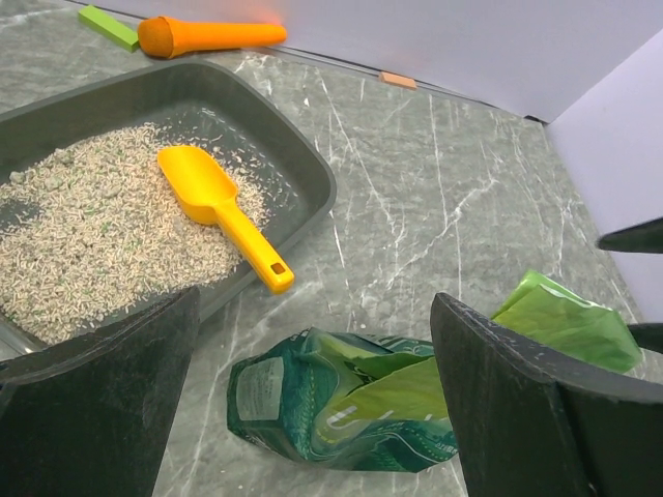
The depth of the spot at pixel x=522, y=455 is three inches.
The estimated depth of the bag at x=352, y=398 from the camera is eight inches.
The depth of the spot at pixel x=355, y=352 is ten inches.
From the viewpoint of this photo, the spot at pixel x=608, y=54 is thirty-one inches away.
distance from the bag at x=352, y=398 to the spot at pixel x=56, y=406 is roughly six inches
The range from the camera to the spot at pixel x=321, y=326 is eighteen inches.
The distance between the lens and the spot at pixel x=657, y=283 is twenty-nine inches.
